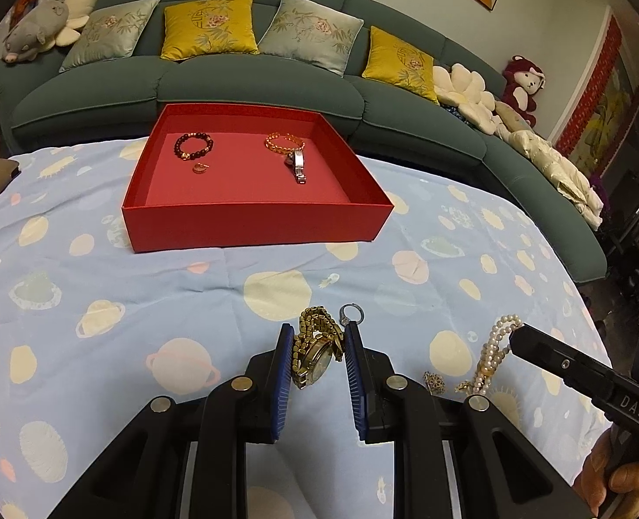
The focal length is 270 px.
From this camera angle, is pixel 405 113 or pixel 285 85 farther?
pixel 405 113

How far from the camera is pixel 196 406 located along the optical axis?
7.0cm

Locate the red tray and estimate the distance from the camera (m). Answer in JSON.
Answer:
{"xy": [255, 225], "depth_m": 0.216}

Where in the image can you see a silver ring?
[353, 313]

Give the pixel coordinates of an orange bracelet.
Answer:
[283,142]

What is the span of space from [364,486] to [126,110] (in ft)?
3.299

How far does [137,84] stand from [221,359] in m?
0.896

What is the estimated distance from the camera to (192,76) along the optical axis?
2.106 feet

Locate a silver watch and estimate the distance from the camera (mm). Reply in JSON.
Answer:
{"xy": [298, 164], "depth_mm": 324}

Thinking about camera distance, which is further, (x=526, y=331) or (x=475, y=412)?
(x=526, y=331)

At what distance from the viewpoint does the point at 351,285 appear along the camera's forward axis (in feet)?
0.779

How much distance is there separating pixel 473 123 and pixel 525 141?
1.112ft

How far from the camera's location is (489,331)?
0.816ft

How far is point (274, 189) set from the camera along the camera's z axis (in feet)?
0.980

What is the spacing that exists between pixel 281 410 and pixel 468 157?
1295mm

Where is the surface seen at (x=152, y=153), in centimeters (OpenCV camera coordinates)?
(-18.7, -12.0, 24.6)

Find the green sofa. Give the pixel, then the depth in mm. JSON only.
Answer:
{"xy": [255, 85], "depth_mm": 705}

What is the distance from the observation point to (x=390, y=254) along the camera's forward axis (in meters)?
0.282

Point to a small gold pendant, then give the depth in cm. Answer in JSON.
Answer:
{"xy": [434, 380], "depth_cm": 19.4}

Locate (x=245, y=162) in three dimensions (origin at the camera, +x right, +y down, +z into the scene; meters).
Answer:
(-0.094, -0.124, 0.322)

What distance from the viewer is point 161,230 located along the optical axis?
18.5cm

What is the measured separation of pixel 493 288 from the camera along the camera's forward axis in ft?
0.988

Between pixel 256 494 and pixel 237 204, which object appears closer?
pixel 256 494
